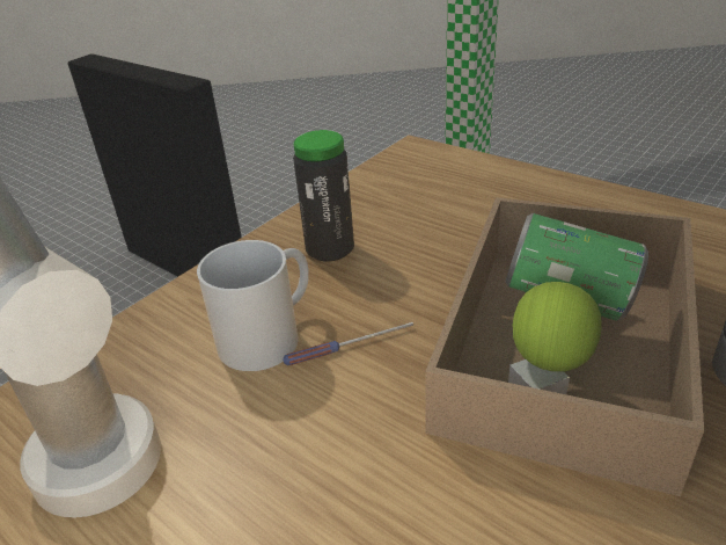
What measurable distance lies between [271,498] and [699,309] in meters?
0.48

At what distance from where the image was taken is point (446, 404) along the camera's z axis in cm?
53.7

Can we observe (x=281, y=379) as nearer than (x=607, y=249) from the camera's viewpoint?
No

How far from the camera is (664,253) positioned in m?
0.71

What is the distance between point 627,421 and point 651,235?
0.29m

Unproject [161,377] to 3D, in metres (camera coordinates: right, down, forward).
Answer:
(-0.206, 0.107, 0.643)

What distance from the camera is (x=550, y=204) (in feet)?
2.39

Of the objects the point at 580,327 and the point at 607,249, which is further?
the point at 607,249

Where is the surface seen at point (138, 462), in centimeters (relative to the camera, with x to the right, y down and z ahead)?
(-18.6, 15.7, 51.9)

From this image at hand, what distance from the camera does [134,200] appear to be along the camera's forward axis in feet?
6.43

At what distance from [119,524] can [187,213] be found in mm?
1377

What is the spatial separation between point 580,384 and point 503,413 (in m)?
0.12

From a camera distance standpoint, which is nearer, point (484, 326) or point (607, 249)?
point (607, 249)

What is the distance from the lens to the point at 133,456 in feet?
1.70

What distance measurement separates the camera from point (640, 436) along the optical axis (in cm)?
48.4

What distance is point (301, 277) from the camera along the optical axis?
2.268 feet

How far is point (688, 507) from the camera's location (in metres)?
0.50
